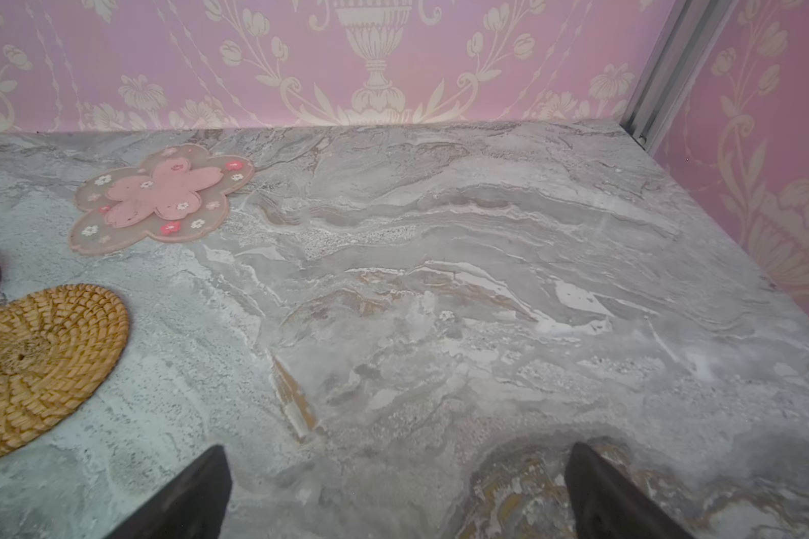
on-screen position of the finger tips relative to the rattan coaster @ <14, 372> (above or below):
below
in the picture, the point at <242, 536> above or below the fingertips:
below
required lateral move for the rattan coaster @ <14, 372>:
left
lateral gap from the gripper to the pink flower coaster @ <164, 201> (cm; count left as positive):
+20
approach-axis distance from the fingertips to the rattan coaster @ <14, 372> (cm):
9
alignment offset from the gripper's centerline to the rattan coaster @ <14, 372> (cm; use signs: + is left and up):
[+21, -5]
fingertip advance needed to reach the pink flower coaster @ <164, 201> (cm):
23
